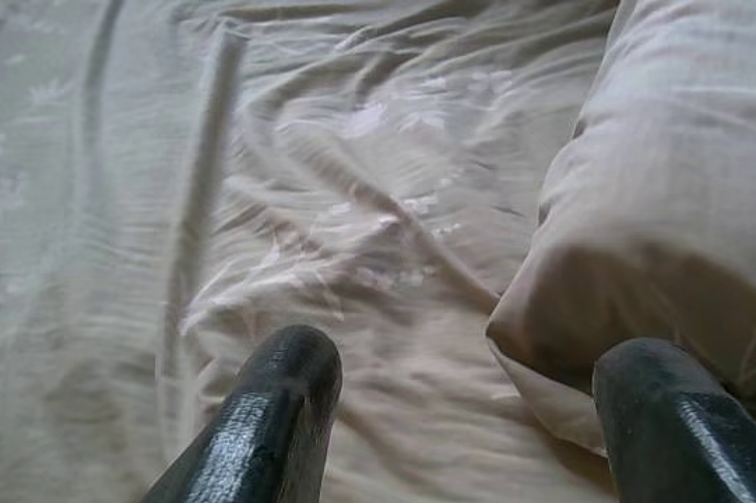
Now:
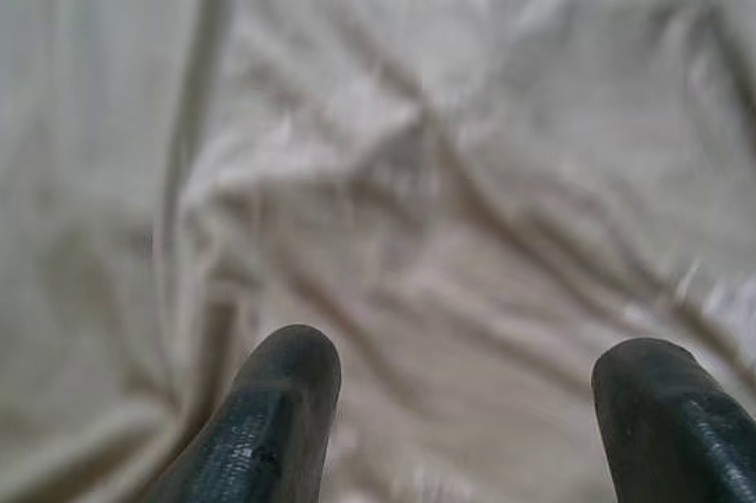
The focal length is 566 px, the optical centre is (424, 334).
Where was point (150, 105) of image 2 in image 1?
[152, 253]
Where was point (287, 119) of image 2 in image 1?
[275, 245]
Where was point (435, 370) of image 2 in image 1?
[439, 448]
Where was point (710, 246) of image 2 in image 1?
hidden
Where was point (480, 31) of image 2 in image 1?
[440, 151]
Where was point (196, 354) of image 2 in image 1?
hidden
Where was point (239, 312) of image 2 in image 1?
hidden
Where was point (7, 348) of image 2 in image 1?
[14, 487]
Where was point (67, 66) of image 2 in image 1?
[80, 234]
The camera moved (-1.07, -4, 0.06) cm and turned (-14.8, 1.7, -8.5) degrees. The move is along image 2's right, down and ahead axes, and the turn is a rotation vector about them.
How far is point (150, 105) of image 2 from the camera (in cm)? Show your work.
Same point in image 1: (152, 253)
Lens distortion: small
Corrected for the turn = (152, 253) rotated by (14.8, -1.7, 8.5) degrees = (135, 46)
Disparity in y = 46 - 105 = -59 px
Pixels from centre = 46 - 334 = -288 px
Depth = (focal length * move down - pixels from centre * move ahead) / disparity = (566 * (-4) - (-288) * 0.06) / (-59) = (-2264 - (-17.28)) / (-59) = -2246.72 / (-59) = 38.1 cm
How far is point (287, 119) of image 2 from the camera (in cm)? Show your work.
Same point in image 1: (275, 245)
Lens distortion: small
Corrected for the turn = (275, 245) rotated by (14.8, -1.7, 8.5) degrees = (271, 59)
Disparity in y = 59 - 119 = -60 px
Pixels from centre = 59 - 334 = -275 px
Depth = (focal length * move down - pixels from centre * move ahead) / disparity = (566 * (-4) - (-275) * 0.06) / (-60) = (-2264 - (-16.5)) / (-60) = -2247.5 / (-60) = 37.5 cm
